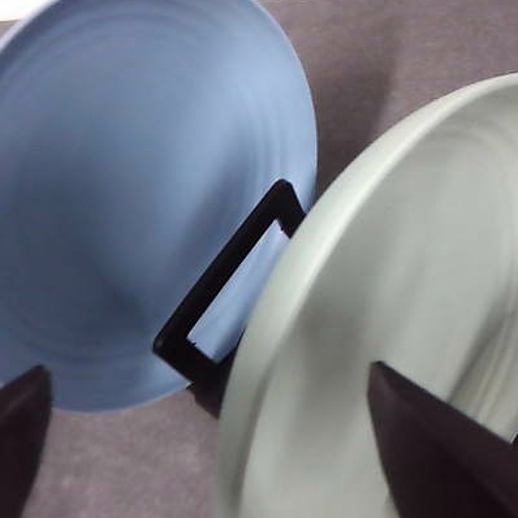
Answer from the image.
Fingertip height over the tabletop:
200 mm.
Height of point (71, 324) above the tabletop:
91 mm.
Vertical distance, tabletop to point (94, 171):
128 mm.
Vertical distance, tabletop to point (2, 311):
127 mm.
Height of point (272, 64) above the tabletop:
109 mm.
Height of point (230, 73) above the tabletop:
114 mm.
